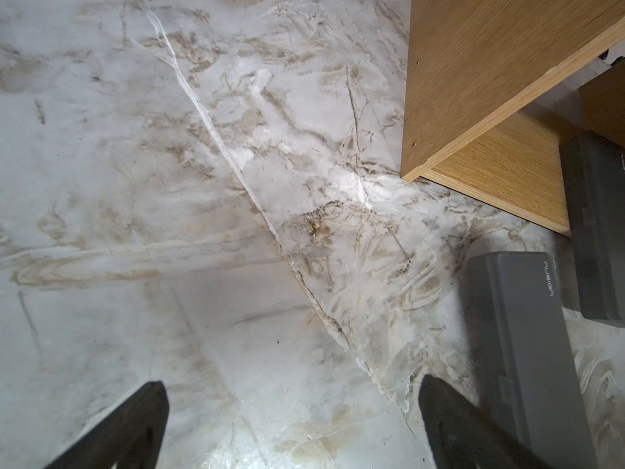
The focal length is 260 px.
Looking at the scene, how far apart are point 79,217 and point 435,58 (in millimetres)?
311

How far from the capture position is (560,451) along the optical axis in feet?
0.629

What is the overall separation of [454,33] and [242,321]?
0.918 feet

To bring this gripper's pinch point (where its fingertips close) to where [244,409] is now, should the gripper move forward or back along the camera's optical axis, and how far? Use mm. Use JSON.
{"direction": "forward", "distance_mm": 71}

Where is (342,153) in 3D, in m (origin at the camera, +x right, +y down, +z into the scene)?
(0.026, -0.069, 0.245)

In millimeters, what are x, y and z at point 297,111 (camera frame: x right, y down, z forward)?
(-14, -102, 239)

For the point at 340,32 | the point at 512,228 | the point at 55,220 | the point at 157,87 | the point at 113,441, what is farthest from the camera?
the point at 512,228

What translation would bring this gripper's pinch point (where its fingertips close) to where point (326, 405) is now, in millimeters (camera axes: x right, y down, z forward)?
(16, 60, 90)

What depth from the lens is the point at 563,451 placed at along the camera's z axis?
7.58 inches

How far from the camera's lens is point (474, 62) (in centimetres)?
20.4

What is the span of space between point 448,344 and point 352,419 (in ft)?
0.348

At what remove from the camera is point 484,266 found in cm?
22.2

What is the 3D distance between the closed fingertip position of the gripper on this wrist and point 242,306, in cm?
9.6

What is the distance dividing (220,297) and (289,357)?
63 millimetres

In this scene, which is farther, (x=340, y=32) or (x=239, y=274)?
(x=340, y=32)

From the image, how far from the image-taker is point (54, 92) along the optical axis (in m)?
0.169

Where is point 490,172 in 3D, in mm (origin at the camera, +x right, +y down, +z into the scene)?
(174, -56, 276)

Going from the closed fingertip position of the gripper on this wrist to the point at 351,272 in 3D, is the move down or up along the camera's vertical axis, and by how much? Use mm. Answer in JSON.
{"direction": "up", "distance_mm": 24}

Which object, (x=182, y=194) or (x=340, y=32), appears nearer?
(x=182, y=194)

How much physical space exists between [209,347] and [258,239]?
0.250 feet

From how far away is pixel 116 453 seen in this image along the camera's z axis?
0.207 ft

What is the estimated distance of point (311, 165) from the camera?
0.230 metres

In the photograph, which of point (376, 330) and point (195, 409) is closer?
point (195, 409)

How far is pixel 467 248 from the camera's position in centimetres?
27.1

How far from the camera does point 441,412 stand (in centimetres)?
8.2

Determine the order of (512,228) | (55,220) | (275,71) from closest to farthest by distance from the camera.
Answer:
(55,220)
(275,71)
(512,228)

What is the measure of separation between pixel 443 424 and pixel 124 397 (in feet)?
0.545
